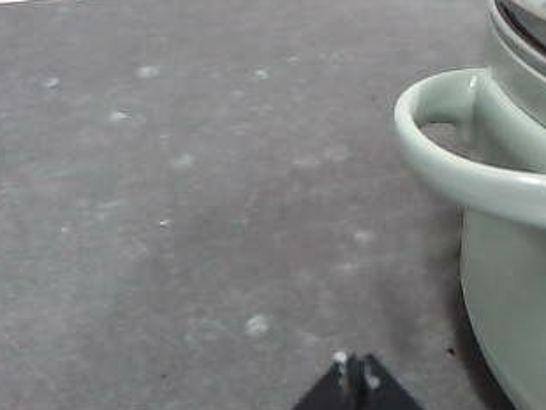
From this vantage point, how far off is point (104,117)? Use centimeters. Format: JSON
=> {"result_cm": 51.7}
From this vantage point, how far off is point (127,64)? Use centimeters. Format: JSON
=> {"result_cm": 59.1}
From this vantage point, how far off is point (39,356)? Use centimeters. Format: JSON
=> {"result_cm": 33.1}
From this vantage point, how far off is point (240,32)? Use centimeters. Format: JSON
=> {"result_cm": 62.7}
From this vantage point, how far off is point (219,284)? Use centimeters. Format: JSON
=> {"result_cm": 35.7}
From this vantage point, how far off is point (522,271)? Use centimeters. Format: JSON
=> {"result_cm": 21.9}
